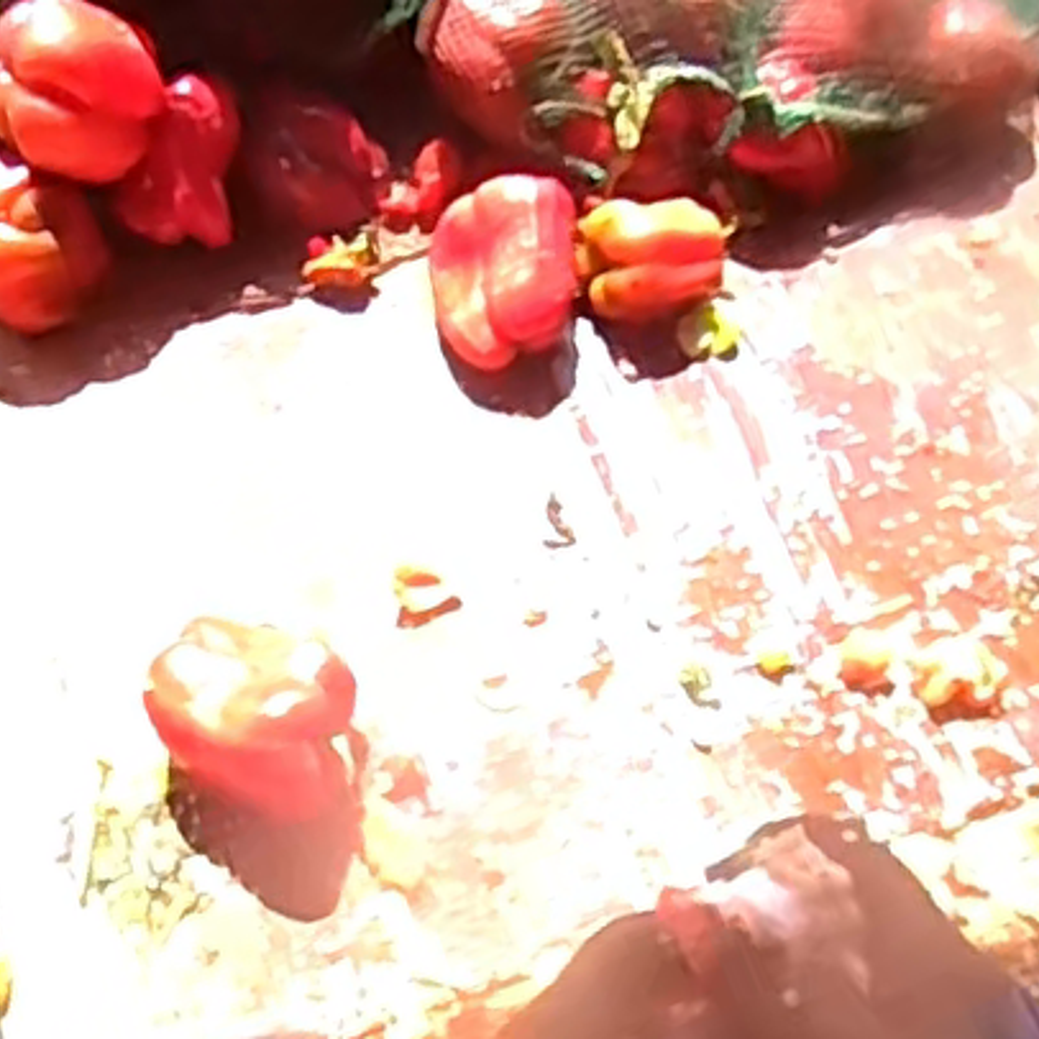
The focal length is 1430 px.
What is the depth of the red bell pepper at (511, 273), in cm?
92.7
